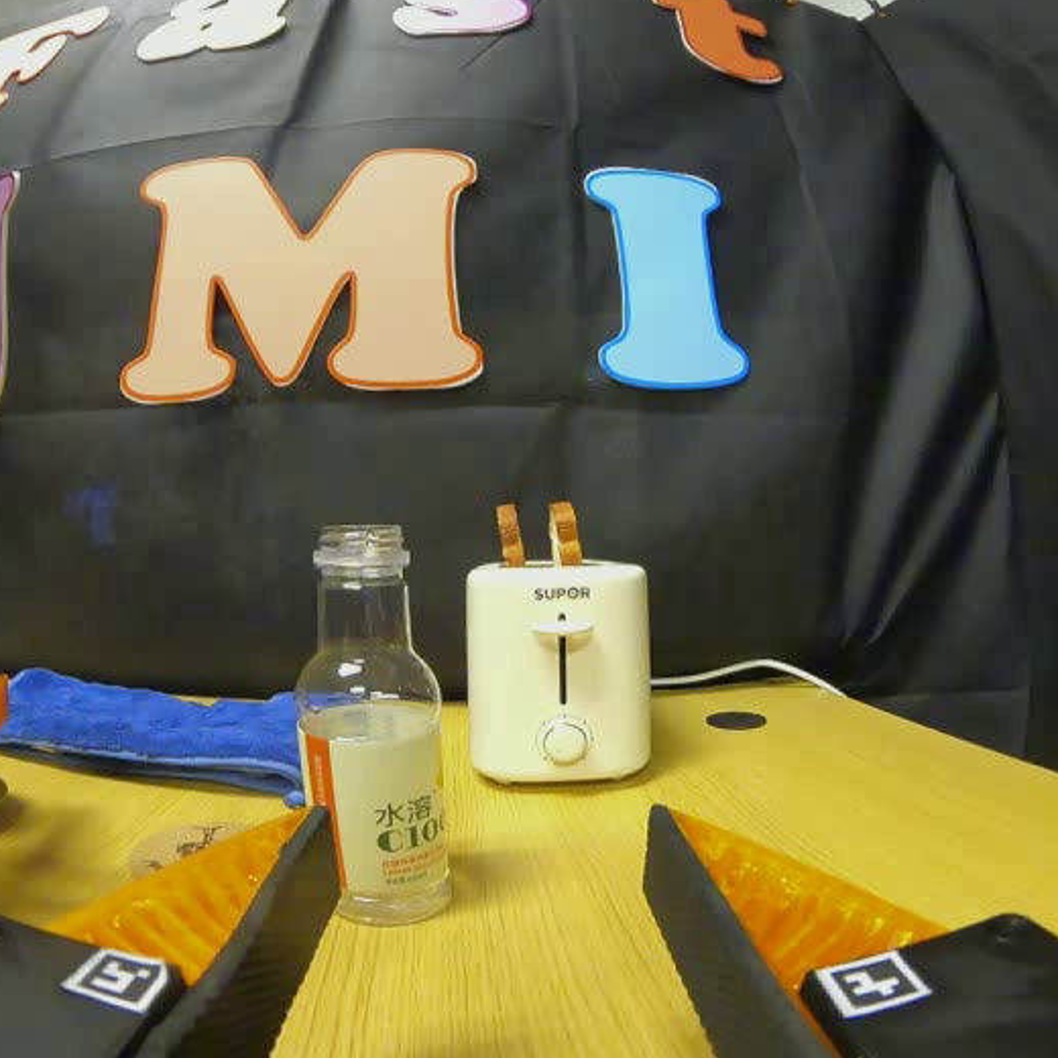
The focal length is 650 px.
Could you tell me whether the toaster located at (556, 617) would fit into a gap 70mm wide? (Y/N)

N

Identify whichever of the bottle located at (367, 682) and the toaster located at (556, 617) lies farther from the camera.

The toaster is the farther one.

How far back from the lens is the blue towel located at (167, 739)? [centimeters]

Estimated at 41.4cm.

